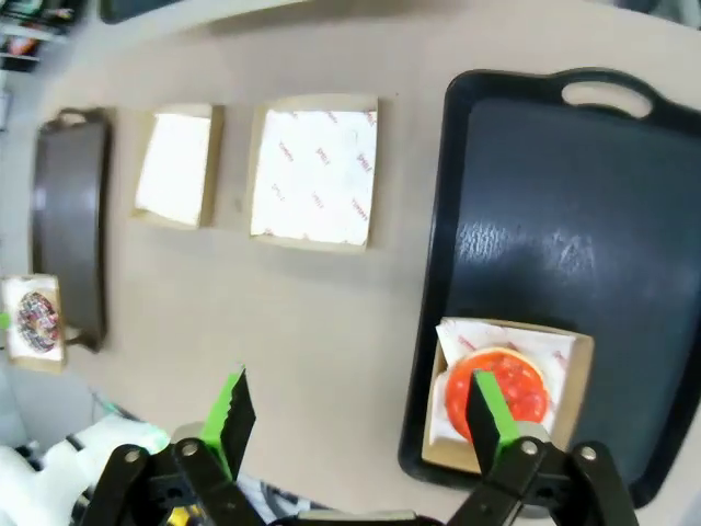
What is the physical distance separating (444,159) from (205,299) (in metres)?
0.323

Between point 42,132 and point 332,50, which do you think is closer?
point 332,50

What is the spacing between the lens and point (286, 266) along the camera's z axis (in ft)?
1.364

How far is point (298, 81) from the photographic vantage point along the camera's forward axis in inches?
15.08

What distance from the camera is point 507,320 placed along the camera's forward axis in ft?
1.098

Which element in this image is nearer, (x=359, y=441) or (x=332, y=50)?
(x=332, y=50)

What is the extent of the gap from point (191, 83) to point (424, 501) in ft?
1.896

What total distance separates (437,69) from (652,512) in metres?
0.537

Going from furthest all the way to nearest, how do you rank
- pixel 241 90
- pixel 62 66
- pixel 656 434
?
pixel 62 66 > pixel 241 90 > pixel 656 434

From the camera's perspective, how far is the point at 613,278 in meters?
0.294

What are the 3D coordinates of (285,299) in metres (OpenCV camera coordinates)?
(-0.071, 0.030, 0.422)

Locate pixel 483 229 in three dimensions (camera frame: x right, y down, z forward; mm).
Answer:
(115, -37, 332)

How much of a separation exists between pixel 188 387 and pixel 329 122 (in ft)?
1.275

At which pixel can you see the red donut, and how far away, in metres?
(528, 382), 0.302 metres

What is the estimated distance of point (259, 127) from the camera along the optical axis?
0.391 metres

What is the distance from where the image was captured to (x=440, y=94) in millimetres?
333

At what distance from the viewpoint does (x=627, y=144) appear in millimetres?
274

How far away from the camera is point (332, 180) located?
1.252ft
